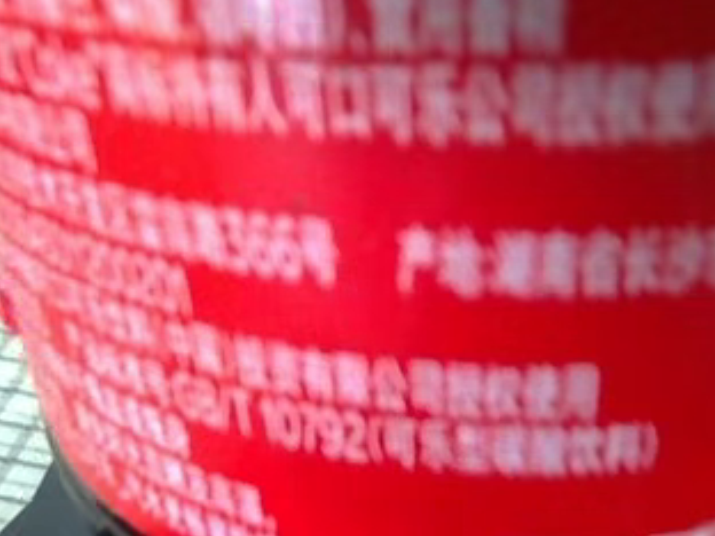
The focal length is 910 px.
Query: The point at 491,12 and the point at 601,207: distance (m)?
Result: 0.010
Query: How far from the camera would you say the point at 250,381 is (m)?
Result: 0.049
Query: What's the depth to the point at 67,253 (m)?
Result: 0.052
